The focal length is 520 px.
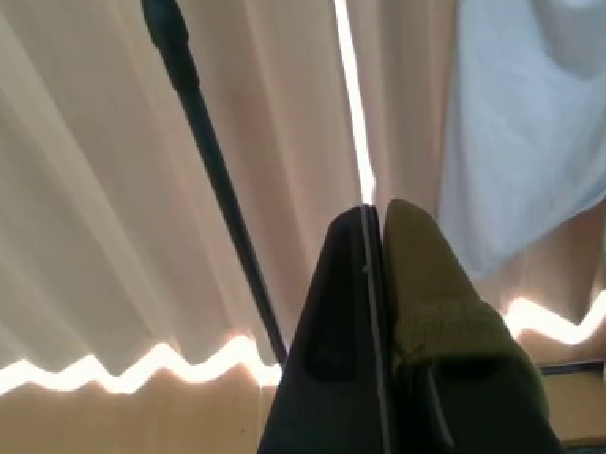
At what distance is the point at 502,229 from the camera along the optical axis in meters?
0.73

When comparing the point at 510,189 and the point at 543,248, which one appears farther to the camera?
the point at 543,248

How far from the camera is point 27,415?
1.21 meters

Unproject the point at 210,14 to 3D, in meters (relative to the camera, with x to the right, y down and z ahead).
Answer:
(-0.117, -0.266, 0.671)

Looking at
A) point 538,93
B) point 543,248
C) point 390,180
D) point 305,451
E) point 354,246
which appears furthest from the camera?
point 543,248

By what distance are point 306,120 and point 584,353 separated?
746 mm

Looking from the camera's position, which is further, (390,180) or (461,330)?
(390,180)

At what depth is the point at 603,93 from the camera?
1.786ft

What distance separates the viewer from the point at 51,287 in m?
1.00

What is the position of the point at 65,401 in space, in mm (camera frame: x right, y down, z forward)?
(-549, 404, 1217)

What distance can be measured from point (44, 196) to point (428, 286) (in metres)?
0.92

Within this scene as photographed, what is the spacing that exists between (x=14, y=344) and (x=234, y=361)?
0.48 metres

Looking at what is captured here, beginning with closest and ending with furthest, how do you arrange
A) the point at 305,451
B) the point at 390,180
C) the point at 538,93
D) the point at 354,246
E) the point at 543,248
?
the point at 305,451 → the point at 354,246 → the point at 538,93 → the point at 390,180 → the point at 543,248

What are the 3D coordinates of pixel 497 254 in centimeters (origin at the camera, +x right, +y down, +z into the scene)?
(29.2, 4.2, 76.9)

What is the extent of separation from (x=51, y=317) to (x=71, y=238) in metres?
0.22

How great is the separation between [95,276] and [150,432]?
362 mm

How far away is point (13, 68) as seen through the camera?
694 mm

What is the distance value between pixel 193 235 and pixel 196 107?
18.58 inches

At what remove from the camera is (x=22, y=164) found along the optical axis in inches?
33.26

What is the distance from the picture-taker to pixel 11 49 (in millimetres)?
666

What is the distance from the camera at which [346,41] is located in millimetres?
650

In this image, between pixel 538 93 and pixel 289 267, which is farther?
pixel 289 267

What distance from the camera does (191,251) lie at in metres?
0.98
